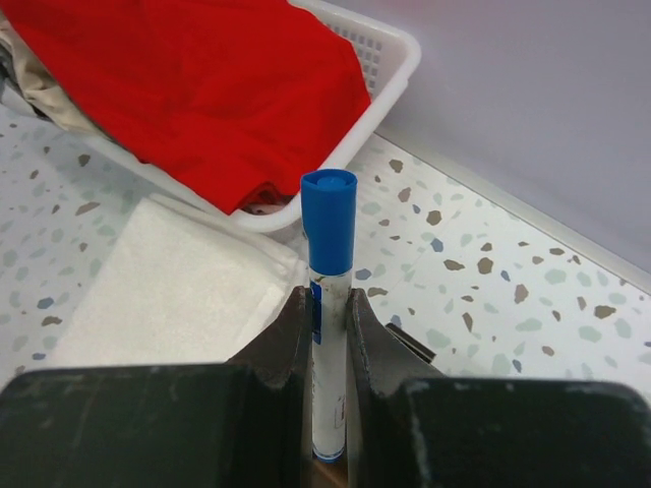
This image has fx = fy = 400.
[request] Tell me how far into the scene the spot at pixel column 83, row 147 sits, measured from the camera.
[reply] The spot at pixel column 83, row 147 sits about 484 millimetres away.
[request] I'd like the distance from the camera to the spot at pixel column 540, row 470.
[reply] It's 29 millimetres away.
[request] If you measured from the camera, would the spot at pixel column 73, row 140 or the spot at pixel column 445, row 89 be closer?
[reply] It's the spot at pixel column 445, row 89.
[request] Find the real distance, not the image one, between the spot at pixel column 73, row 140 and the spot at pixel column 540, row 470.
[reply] Just about 591 millimetres.
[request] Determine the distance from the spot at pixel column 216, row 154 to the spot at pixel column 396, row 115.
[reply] About 244 millimetres apart.
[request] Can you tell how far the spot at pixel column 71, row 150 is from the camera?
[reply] The spot at pixel column 71, row 150 sits about 483 millimetres away.
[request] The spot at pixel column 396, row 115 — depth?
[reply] 471 millimetres from the camera.
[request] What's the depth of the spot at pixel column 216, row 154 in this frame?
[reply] Depth: 313 millimetres.
